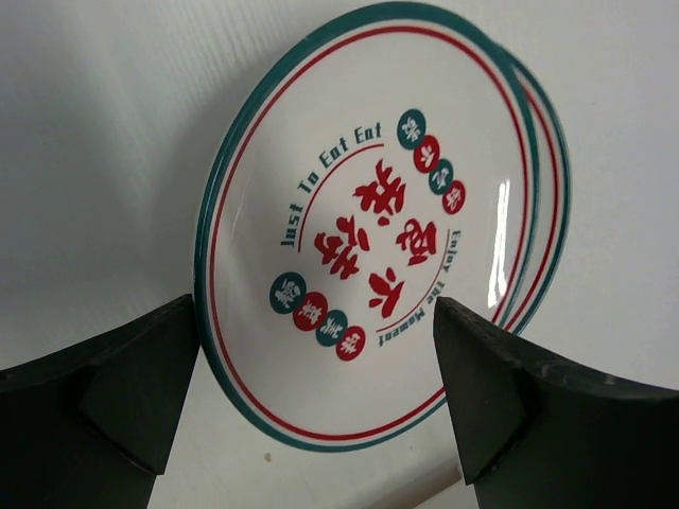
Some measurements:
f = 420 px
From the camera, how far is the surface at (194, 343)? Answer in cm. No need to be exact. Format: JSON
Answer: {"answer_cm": 14}
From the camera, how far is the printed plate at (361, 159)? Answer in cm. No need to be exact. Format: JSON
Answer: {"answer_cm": 19}
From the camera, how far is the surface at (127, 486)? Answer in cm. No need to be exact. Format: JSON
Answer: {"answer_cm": 10}
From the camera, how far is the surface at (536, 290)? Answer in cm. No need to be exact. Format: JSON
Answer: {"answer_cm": 25}
